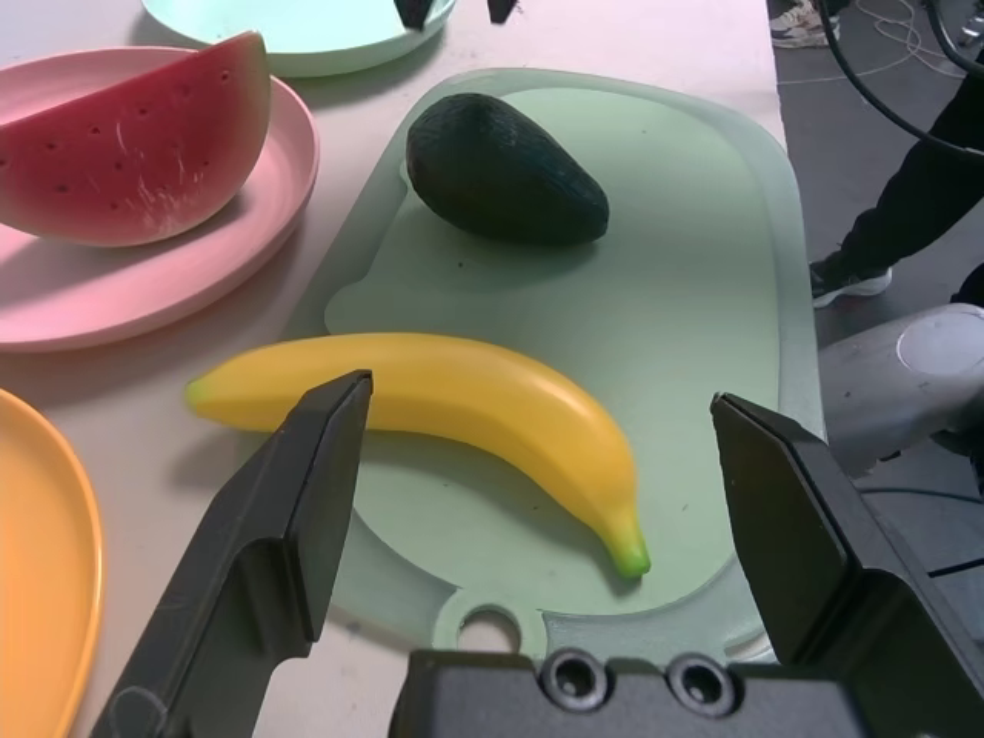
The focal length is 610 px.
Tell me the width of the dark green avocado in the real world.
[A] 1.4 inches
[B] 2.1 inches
B
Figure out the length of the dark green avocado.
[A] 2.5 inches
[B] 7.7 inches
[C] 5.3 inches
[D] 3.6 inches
D
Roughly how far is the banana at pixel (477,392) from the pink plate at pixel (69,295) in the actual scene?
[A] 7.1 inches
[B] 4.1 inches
A
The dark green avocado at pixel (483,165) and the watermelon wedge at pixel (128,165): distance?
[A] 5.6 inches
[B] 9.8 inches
A
